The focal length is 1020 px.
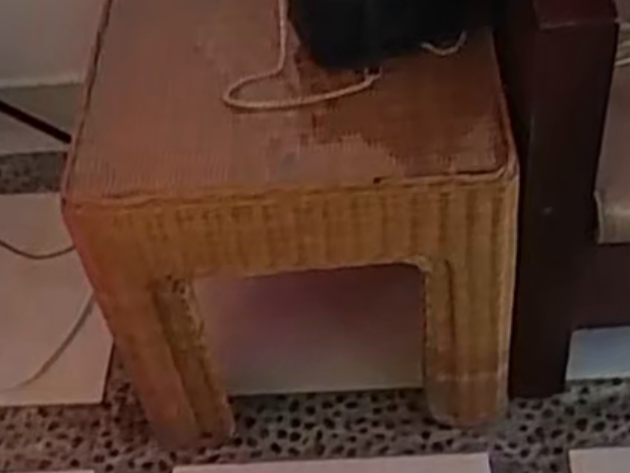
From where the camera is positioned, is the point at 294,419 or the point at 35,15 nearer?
the point at 294,419

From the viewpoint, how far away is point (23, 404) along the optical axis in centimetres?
139.5

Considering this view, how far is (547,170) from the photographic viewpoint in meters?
0.988

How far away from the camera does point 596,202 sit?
1.024 meters

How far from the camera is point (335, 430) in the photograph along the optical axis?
130.7 centimetres

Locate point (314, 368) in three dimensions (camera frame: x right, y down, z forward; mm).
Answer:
(-1, 182, 1422)

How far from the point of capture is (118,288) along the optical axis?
106.6 centimetres

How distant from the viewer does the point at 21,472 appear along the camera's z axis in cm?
134.2

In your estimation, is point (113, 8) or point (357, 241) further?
point (113, 8)

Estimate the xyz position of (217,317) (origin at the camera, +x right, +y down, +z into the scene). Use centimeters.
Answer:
(-12.5, 10.3, 132.4)

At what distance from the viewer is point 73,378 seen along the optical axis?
138.9 cm

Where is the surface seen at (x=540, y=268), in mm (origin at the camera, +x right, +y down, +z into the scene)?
(239, 34, 1076)

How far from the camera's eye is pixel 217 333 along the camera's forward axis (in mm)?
1344

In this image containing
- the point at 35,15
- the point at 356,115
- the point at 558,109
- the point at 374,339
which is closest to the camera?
the point at 558,109

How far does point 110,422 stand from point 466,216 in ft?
1.993

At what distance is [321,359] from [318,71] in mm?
498

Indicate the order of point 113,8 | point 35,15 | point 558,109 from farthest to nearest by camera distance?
point 35,15 > point 113,8 > point 558,109

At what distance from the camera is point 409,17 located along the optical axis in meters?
1.049

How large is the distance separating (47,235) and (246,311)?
1.281ft

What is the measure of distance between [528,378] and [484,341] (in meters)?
0.139

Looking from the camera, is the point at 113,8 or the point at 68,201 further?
the point at 113,8

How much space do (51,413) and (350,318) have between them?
41.5cm

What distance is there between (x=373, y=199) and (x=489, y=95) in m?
0.160
